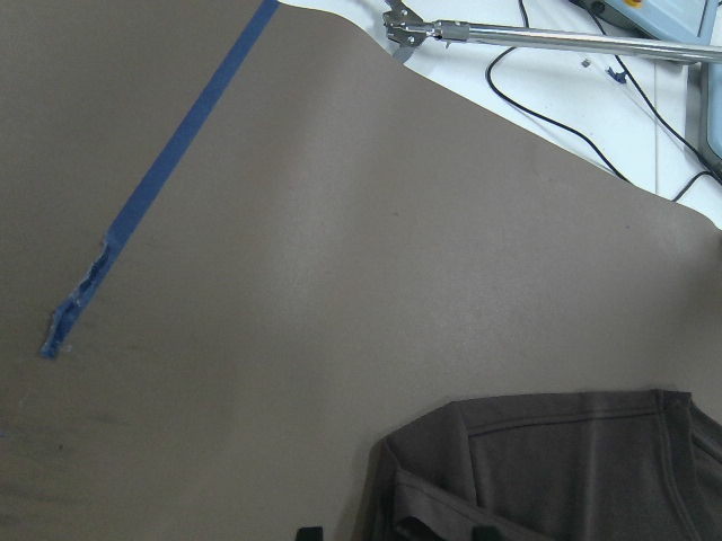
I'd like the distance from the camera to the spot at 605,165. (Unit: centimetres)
55.5 centimetres
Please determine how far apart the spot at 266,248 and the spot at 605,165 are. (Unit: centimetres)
43.4 centimetres
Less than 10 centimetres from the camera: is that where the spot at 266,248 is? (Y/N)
N
